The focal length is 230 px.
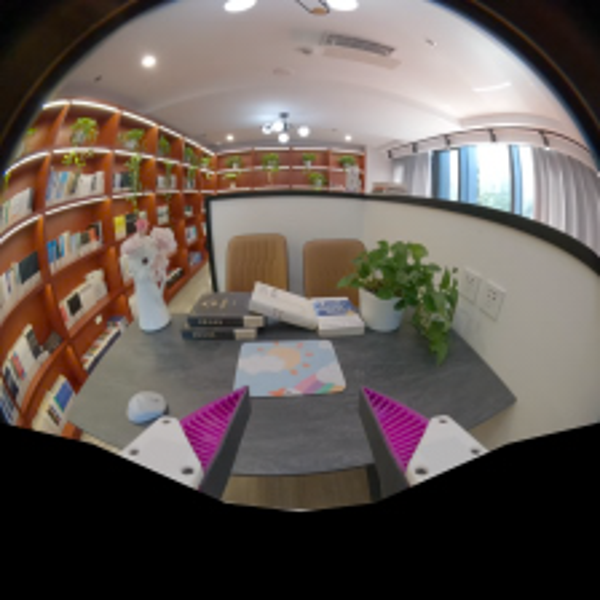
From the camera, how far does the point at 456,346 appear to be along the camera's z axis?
61.4cm

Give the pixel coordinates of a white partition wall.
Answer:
(510, 295)

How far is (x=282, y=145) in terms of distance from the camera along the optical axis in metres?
4.013

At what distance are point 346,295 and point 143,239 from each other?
3.677 feet

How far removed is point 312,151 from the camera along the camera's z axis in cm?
412.5

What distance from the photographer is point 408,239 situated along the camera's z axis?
1.023 metres

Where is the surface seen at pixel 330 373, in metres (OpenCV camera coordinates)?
(0.072, 0.179, 0.543)

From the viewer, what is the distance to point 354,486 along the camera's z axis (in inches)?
32.60

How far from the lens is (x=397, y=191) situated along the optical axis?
1.230 metres

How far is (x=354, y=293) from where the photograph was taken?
4.574ft

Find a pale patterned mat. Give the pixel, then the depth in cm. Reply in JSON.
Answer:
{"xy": [290, 368], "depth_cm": 56.0}

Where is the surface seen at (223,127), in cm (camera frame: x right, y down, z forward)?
(-117.3, -262.0, 269.0)

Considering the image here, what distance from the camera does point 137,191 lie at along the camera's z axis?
176.1 cm

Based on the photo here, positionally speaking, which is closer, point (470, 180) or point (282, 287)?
point (282, 287)

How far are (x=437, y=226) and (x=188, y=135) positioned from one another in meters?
3.840

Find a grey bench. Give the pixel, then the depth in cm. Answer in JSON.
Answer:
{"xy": [162, 376], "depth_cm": 50.2}

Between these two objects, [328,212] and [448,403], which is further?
[328,212]

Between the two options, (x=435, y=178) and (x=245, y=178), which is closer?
(x=435, y=178)

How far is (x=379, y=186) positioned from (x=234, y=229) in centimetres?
103.0

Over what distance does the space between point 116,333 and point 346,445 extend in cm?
214.4
